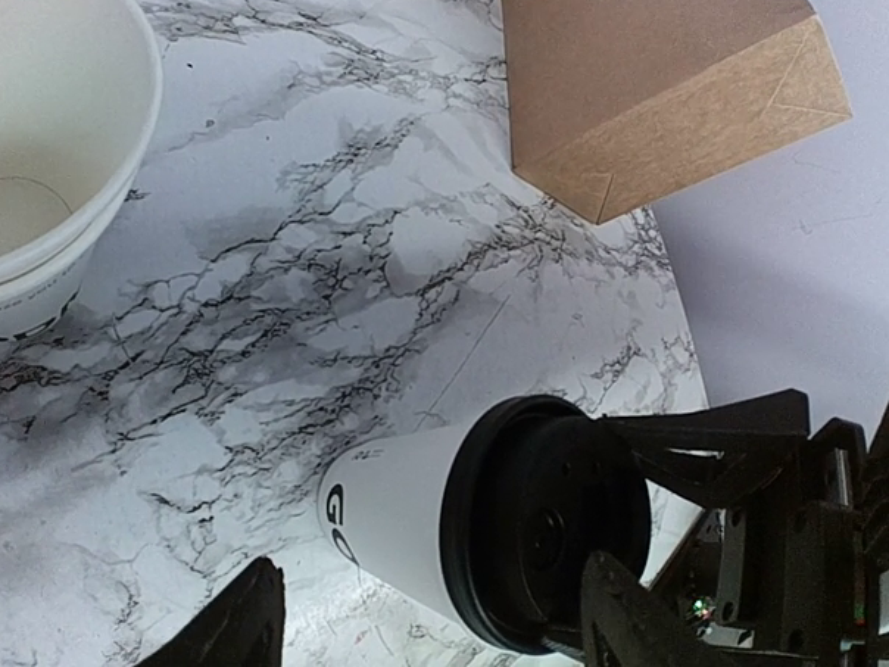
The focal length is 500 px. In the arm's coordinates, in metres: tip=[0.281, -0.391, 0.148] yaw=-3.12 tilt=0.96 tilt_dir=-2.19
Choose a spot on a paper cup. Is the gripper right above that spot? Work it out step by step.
Paper cup: at (56, 77)
Spot straight below the gripper: (230, 517)
Gap right in the image ~ -0.097 m
Gap up in the image ~ 0.122 m
Image right, in the arm's axes = (cos(yaw), sin(yaw)) = (cos(-3.12), sin(-3.12)) = (-1.000, -0.022)
Image up, in the arm's axes = (-sin(yaw), cos(yaw)) = (0.022, -1.000)
Move = gap right * image right + gap up * image up = -0.097 * (-1.000, -0.022) + 0.122 * (0.022, -1.000) = (0.100, -0.120) m
Target = tip + move = (0.281, -0.391) + (0.100, -0.120) = (0.381, -0.511) m
Distance to move = sqrt(0.100**2 + (-0.120)**2) = 0.156 m
Lined up (within 0.02 m)? 0.156 >= 0.02, so no
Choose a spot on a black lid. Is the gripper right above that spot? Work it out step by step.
Black lid: at (546, 489)
Spot straight below the gripper: (230, 517)
Gap right in the image ~ 0.049 m
Gap up in the image ~ 0.017 m
Image right, in the arm's axes = (cos(yaw), sin(yaw)) = (cos(-3.12), sin(-3.12)) = (-1.000, -0.022)
Image up, in the arm's axes = (-sin(yaw), cos(yaw)) = (0.022, -1.000)
Move = gap right * image right + gap up * image up = 0.049 * (-1.000, -0.022) + 0.017 * (0.022, -1.000) = (-0.049, -0.018) m
Target = tip + move = (0.281, -0.391) + (-0.049, -0.018) = (0.232, -0.409) m
Distance to move = sqrt((-0.049)**2 + (-0.018)**2) = 0.052 m
Lined up (within 0.02 m)? 0.052 >= 0.02, so no
